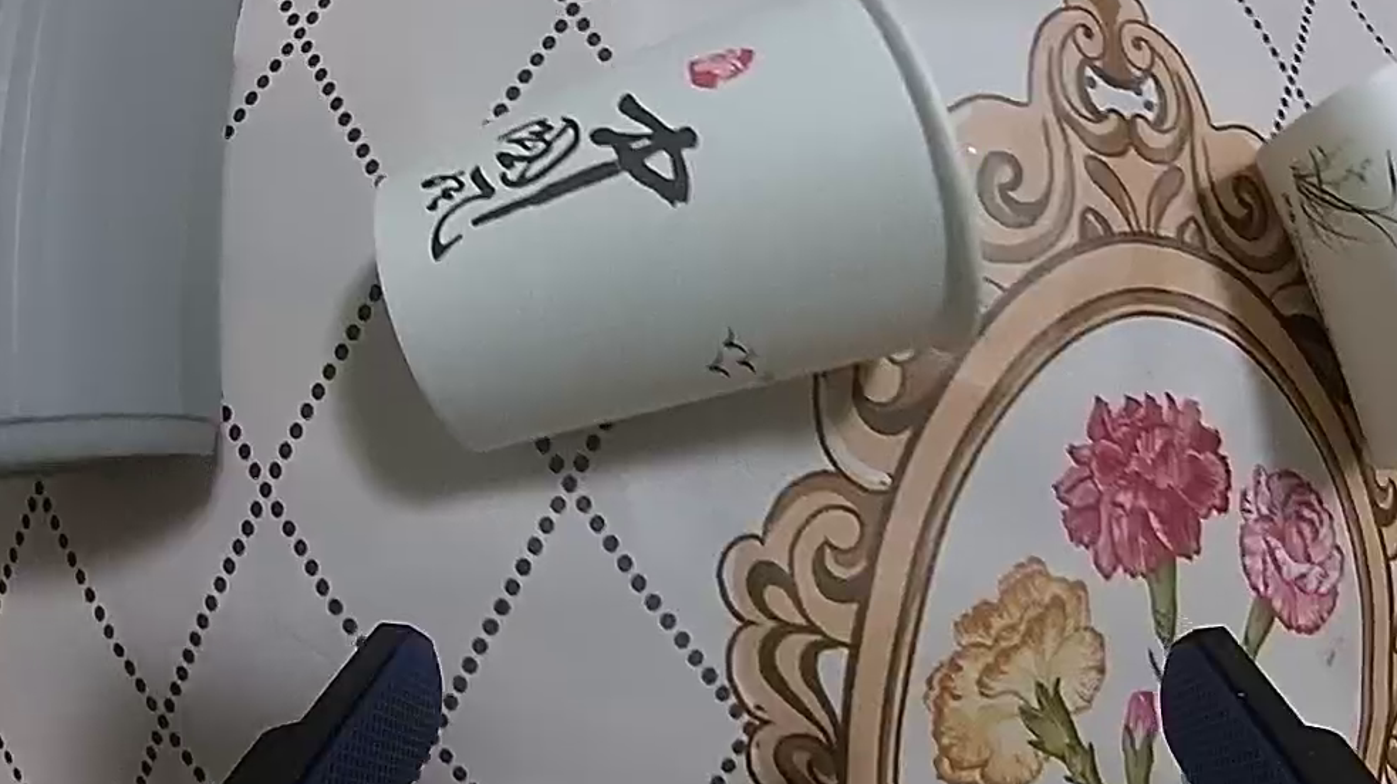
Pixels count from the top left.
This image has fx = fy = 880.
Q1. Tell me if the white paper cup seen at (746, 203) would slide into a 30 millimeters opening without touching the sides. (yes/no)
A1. no

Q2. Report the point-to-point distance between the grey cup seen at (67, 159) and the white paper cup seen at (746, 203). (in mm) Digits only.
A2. 112

